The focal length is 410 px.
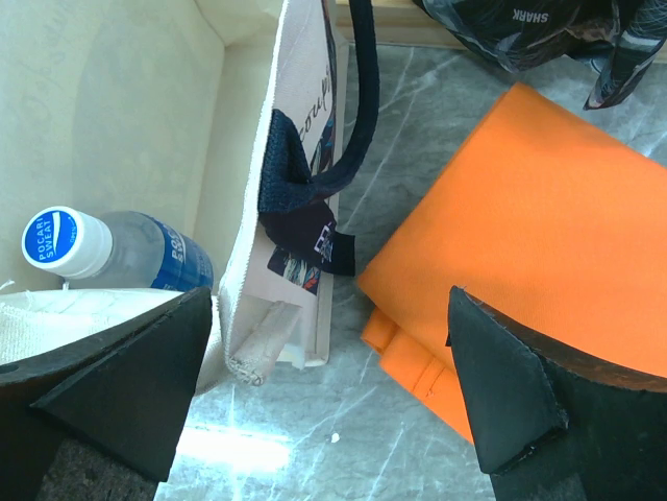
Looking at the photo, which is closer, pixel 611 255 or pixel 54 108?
pixel 54 108

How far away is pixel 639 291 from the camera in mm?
321

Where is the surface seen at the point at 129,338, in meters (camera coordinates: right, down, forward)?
(-0.051, 0.022, 0.098)

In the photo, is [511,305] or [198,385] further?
[511,305]

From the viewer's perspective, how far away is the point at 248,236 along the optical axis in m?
0.134

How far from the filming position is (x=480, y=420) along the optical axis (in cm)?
11.0

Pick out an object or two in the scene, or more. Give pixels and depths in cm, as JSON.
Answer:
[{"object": "bag", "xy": [281, 198], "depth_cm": 14.3}]

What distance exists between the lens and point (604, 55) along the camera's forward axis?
345 millimetres

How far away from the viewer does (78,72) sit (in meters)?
0.253

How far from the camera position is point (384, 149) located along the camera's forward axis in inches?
16.13

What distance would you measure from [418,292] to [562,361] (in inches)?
9.86

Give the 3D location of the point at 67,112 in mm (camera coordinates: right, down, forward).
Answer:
(-165, -81, 243)

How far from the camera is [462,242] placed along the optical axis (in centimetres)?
33.9

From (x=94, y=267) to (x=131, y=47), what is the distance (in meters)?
0.198

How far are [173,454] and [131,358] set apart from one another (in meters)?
0.041

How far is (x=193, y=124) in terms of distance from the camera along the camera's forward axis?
0.396 metres

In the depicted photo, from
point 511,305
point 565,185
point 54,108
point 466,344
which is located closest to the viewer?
point 466,344

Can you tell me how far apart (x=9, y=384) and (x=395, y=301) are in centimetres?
28.3
